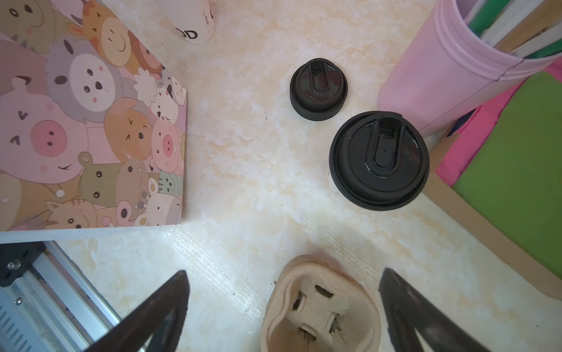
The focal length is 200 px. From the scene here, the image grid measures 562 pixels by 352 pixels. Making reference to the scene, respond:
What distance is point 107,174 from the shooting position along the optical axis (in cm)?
17.7

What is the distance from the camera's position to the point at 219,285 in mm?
278

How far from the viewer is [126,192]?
0.643 feet

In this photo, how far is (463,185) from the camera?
0.24 m

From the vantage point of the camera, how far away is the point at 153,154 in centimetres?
24.0

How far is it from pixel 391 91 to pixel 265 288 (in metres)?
0.31

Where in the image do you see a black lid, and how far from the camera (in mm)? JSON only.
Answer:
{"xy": [379, 160], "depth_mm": 173}

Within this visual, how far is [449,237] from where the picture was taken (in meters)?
0.27

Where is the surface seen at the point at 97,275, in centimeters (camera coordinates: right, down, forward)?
(-27.5, 14.7, 29.1)

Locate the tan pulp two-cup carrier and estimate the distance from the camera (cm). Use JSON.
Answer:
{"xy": [319, 307], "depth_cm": 23.0}

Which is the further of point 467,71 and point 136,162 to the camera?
point 136,162

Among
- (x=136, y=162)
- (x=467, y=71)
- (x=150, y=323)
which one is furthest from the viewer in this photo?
(x=136, y=162)

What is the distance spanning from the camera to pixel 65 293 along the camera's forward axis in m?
0.29

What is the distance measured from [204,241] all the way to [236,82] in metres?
0.25

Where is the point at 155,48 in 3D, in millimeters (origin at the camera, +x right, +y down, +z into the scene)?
(-234, -206, 361)

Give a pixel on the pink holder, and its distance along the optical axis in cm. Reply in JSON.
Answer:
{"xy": [450, 70], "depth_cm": 18.9}

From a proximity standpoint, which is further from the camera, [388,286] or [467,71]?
[467,71]

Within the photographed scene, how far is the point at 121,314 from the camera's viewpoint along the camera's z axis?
279 millimetres

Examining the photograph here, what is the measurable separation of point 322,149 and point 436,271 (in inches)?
8.65

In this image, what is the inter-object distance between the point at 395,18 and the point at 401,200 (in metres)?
0.33
